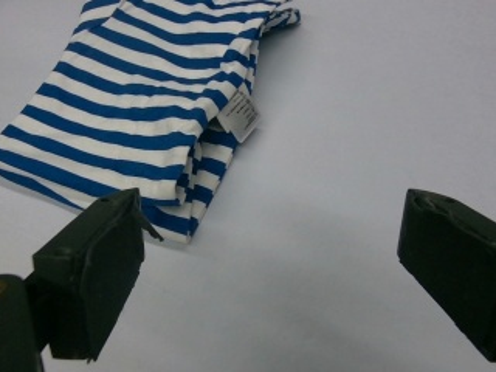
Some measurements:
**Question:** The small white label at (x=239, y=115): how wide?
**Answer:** 2.2cm.

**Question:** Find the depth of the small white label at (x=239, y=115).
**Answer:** 19.9cm.

